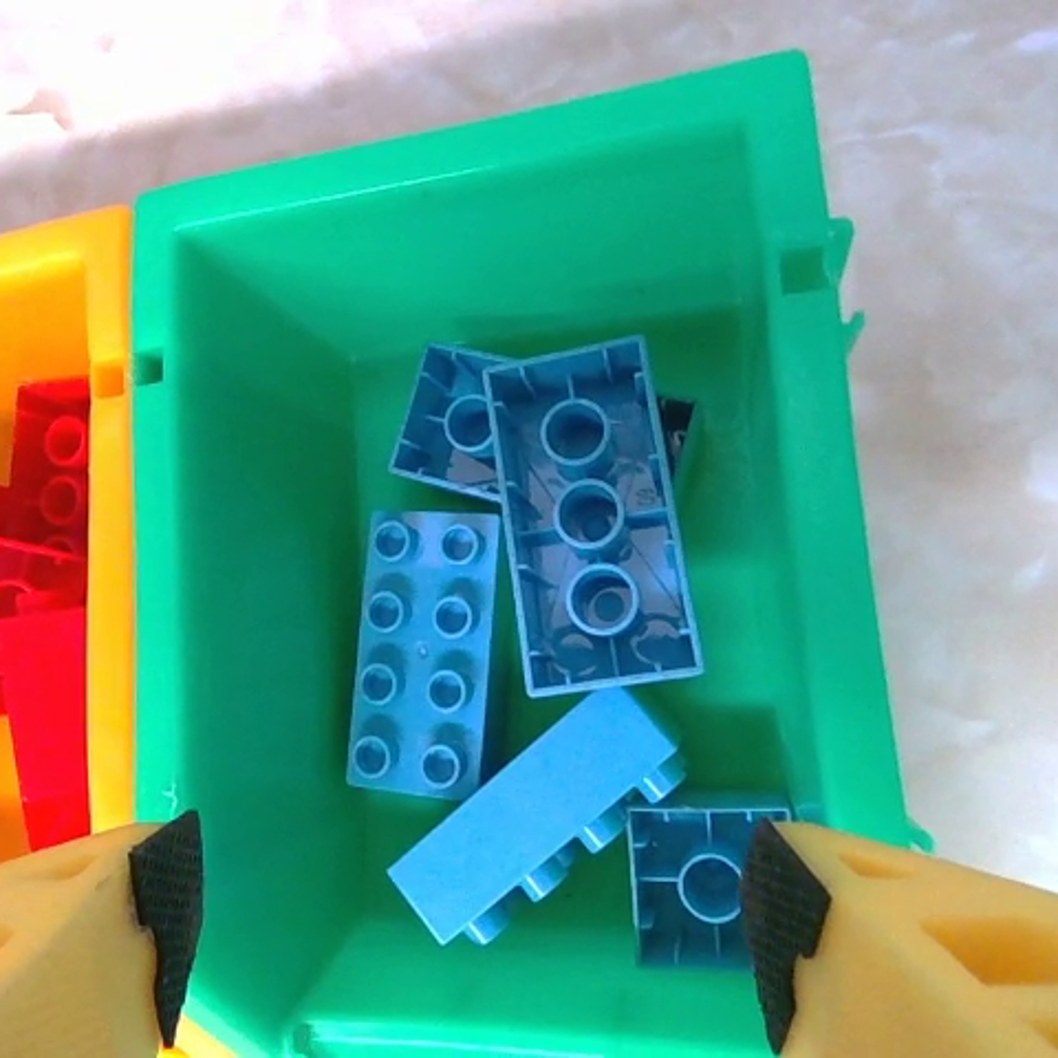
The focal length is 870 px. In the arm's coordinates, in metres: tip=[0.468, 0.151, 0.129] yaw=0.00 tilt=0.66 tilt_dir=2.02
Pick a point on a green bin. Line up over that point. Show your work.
Green bin: pixel (463, 144)
Where the gripper would land: (600, 772)
Gap right in the image: about -0.011 m
Gap up in the image: about 0.107 m
Image right, in the arm's axes = (cos(yaw), sin(yaw)) = (cos(0.00), sin(0.00)) = (1.000, 0.000)
Image up, in the arm's axes = (-sin(yaw), cos(yaw)) = (0.000, 1.000)
Move = gap right * image right + gap up * image up = -0.011 * (1.000, 0.000) + 0.107 * (0.000, 1.000) = (-0.011, 0.107) m
Target = tip + move = (0.468, 0.151) + (-0.011, 0.107) = (0.457, 0.258) m
Length of the move = sqrt((-0.011)^2 + 0.107^2) = 0.108 m
Already lined up (within 0.02 m)? 0.108 >= 0.02, so no
